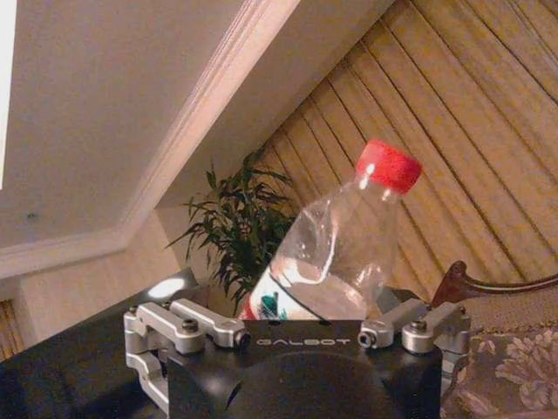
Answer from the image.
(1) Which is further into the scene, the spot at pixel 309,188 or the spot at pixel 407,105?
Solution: the spot at pixel 309,188
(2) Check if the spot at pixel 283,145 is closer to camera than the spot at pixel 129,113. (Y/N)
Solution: N
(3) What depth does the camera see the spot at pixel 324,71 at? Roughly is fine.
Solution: 2.4 m
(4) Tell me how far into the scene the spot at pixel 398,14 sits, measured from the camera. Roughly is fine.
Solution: 2.0 m
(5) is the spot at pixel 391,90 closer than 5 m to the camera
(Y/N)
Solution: Y
